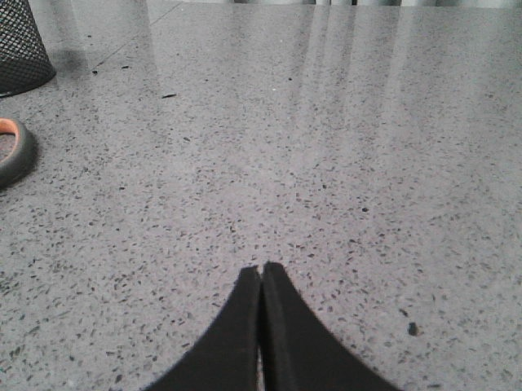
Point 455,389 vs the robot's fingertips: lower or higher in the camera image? Lower
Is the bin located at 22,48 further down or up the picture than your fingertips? Up
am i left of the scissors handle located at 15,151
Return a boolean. False
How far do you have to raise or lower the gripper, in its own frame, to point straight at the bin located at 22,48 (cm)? 6.2 cm up
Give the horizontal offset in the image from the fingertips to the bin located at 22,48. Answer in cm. 19.0 cm to the left
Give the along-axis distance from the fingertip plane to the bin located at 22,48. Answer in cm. Approximately 24.3 cm
